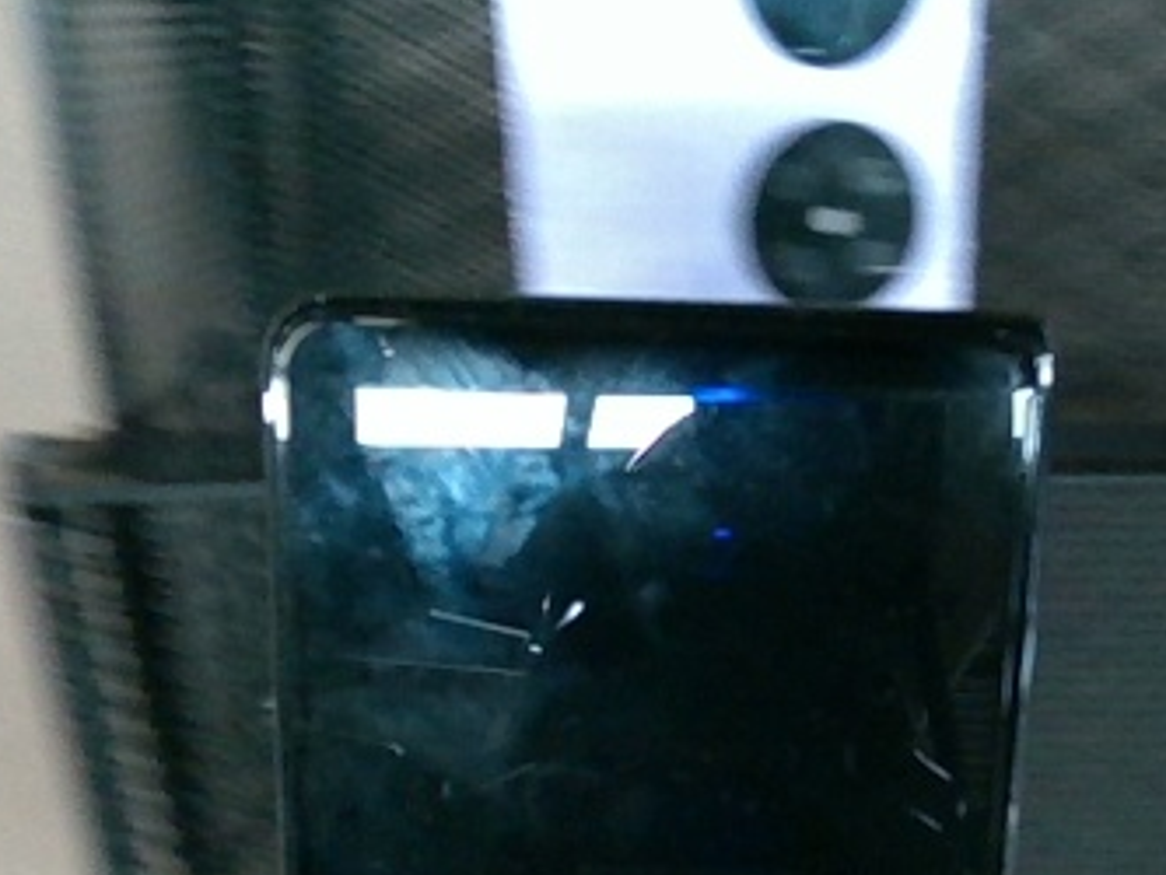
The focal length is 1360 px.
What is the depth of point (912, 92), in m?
0.219
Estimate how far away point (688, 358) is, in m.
0.121
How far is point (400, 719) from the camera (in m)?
0.128
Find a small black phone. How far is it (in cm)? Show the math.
Pixel: (649, 579)
Edges: (293, 866), (1000, 874)
Apparent size = sqrt((1000 - 293)^2 + (874 - 866)^2) = 707 px
Actual size: about 6.8 cm
Distance from the camera = focal length * actual size / apparent size = 1360 * 6.8 / 707 = 13.1 cm
